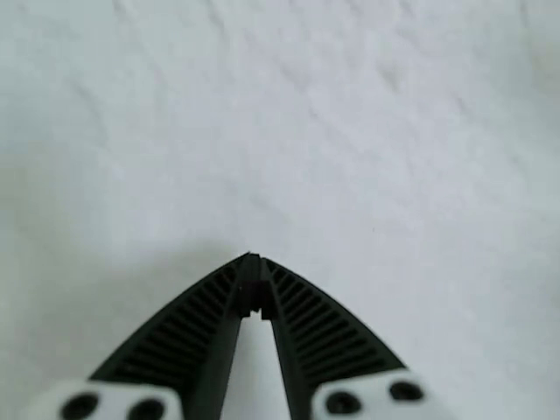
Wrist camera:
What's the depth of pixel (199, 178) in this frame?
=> approx. 15.9 cm
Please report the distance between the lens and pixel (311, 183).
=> approx. 15.6 cm
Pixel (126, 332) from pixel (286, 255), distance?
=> approx. 6.8 cm
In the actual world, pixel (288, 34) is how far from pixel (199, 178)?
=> approx. 7.2 cm
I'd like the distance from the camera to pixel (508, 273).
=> approx. 14.6 cm
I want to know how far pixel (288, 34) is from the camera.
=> approx. 16.8 cm
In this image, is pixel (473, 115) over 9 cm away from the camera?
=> yes
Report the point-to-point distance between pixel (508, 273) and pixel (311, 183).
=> approx. 8.0 cm
